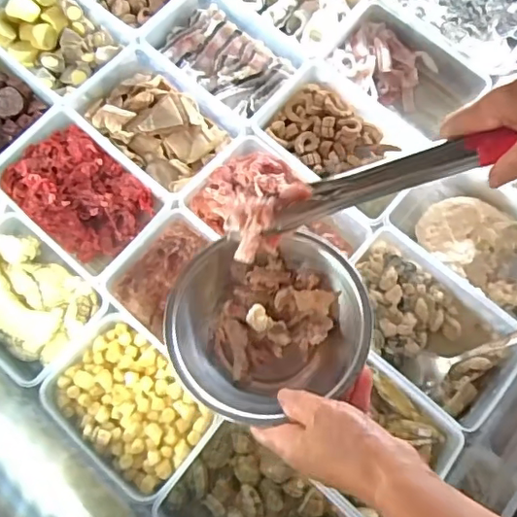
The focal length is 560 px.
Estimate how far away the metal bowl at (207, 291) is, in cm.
48.9
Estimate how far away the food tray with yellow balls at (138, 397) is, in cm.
56.4
